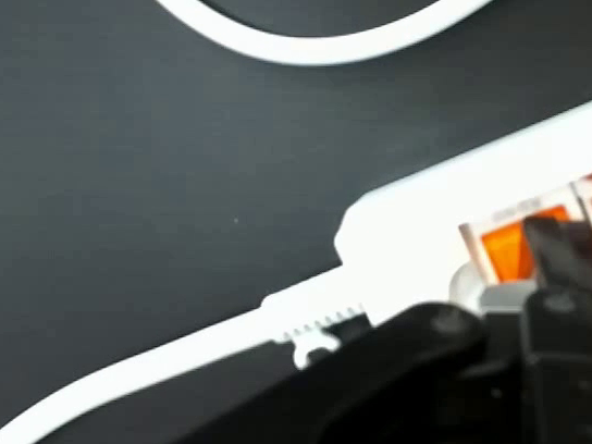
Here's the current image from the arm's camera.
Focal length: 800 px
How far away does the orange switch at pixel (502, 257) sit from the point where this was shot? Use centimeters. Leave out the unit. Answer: 17.2
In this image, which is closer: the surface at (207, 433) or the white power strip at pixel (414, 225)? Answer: surface at (207, 433)
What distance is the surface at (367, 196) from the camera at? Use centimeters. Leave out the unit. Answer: 20.7
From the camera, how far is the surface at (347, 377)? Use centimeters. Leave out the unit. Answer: 10.8
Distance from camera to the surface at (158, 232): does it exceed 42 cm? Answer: no
